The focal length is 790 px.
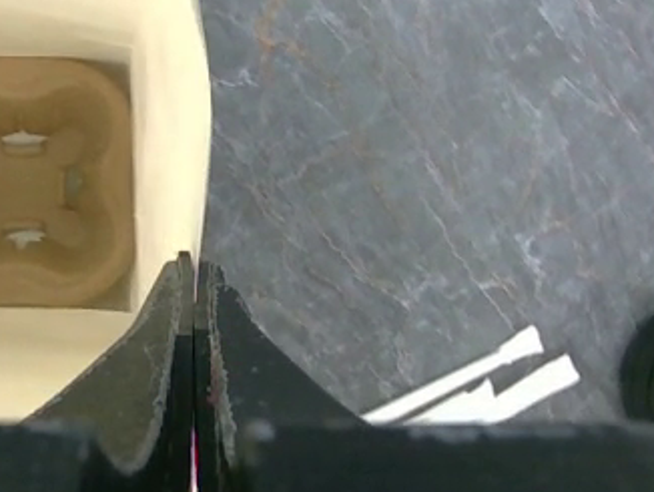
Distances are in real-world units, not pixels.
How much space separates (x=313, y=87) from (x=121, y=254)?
142mm

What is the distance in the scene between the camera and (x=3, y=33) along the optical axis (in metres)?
0.293

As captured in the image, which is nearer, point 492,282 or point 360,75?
point 360,75

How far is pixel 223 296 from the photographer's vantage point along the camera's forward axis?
12.4cm

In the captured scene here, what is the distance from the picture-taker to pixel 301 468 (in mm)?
35

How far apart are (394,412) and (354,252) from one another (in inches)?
3.35

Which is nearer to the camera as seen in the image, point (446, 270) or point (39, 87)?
point (39, 87)

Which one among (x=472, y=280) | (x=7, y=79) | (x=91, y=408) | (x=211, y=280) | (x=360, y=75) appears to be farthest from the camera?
(x=472, y=280)

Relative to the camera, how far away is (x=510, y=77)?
1.411ft

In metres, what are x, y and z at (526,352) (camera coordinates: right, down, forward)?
(0.104, 0.055, 0.444)

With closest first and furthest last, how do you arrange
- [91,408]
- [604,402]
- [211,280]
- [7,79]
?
[91,408] < [211,280] < [7,79] < [604,402]

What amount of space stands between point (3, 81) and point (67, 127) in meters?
0.033

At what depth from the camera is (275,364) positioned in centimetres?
9.7

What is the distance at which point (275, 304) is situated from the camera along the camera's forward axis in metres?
0.404

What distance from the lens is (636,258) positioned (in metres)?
0.462

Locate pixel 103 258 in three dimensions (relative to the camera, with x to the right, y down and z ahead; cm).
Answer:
(-9.2, 0.5, 31.6)

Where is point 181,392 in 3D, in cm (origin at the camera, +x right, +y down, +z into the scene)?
(-1.6, 1.6, 8.7)

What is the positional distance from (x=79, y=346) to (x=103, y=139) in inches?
3.34

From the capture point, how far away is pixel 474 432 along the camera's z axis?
0.037 metres

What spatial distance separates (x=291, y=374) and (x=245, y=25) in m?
0.319

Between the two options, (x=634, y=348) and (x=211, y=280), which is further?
(x=634, y=348)

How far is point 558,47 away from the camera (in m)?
0.437

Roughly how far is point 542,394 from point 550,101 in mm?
157
